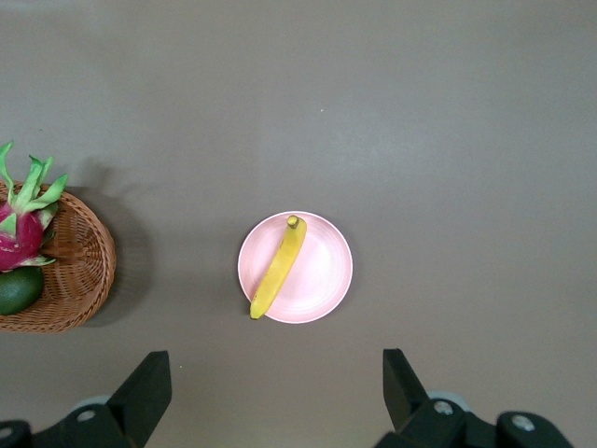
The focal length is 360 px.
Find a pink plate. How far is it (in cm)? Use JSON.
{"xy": [318, 282], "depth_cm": 63.3}
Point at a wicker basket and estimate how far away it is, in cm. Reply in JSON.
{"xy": [79, 279], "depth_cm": 63.0}
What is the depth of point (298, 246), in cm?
59.6
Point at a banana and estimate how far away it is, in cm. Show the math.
Position in the image: (276, 274)
Edge pixels: (256, 318), (300, 218)
Size in the image = √((300 − 256)² + (318 − 218)²) = 109 px
True size ≈ 18.8 cm
Depth = focal length × true size / size in the image = 360 × 18.8 / 109 = 62.1 cm
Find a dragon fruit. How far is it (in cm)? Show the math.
Position in the image: (28, 214)
Edge pixels: (33, 158), (33, 265)
Size in the image = 265 − 158 = 107 px
True size ≈ 16.7 cm
Depth = focal length × true size / size in the image = 360 × 16.7 / 107 = 56.2 cm
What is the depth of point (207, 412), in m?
0.673
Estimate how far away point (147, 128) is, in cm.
61.3
